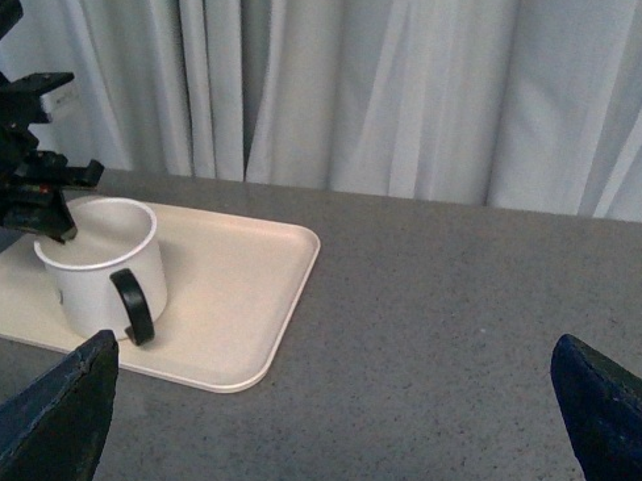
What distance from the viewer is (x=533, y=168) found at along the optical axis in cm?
57.4

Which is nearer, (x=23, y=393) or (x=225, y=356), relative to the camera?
(x=23, y=393)

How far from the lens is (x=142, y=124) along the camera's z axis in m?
0.669

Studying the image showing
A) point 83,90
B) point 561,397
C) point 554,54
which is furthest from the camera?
point 83,90

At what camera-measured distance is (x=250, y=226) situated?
582mm

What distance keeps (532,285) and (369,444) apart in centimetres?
24.5

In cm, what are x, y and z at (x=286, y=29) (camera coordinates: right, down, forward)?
(-3.7, -22.4, 54.9)

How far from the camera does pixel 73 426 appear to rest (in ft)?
0.262

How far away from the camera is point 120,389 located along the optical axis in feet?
1.269

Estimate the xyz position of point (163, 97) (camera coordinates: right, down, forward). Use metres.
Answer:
(-0.189, -0.172, 0.617)

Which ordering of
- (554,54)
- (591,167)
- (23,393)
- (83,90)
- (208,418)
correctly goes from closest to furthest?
(23,393), (208,418), (554,54), (591,167), (83,90)

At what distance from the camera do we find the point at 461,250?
558 millimetres

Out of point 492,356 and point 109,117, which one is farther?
point 109,117

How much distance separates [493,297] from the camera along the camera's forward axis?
491 millimetres

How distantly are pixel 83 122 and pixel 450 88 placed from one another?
1.538ft

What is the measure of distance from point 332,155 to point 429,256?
0.176 meters

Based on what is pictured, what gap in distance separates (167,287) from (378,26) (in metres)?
0.326

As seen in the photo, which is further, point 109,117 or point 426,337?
point 109,117

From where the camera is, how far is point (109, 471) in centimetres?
33.3

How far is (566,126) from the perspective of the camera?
53.7cm

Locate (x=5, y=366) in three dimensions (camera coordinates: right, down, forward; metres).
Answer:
(-0.251, 0.100, 0.404)

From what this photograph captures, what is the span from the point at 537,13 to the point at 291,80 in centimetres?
25.6

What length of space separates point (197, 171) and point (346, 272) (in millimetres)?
274
